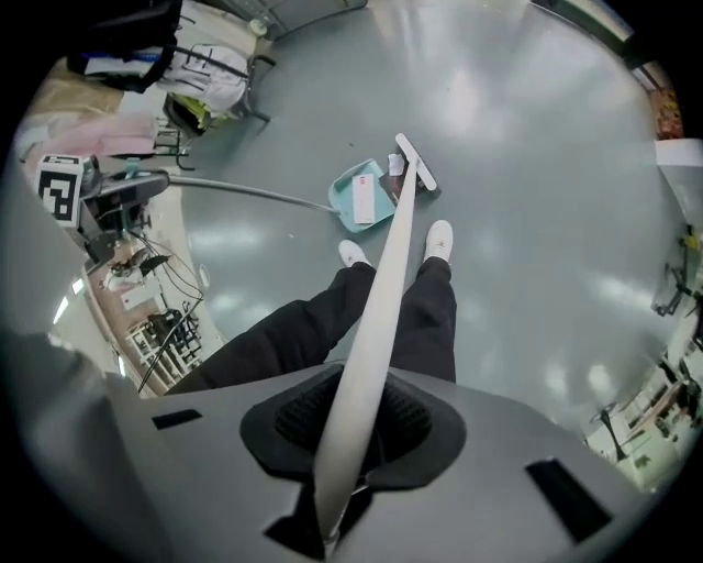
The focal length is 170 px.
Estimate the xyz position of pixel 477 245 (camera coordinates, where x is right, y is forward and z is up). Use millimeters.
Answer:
(514, 591, 152)

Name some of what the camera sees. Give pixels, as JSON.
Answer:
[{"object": "broom", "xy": [374, 320]}]

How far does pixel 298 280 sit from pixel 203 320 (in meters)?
2.129

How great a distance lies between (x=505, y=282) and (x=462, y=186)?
456mm

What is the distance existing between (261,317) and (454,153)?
1.608 meters

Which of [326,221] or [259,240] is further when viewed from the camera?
[259,240]

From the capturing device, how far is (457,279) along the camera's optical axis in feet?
2.206

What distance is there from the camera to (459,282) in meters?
0.671

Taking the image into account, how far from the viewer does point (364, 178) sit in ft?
2.089

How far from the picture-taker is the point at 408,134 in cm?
51.8

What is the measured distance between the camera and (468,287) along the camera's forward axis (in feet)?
2.179

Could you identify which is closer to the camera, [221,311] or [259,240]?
[259,240]

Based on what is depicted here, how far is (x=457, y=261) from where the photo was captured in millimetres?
644

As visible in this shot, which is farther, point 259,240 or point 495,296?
point 259,240

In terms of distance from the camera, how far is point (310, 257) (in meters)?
0.888

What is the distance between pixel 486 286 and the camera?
0.632 metres

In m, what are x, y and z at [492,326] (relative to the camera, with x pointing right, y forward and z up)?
(0.697, 0.676, -0.220)

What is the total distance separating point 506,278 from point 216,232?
193.5cm
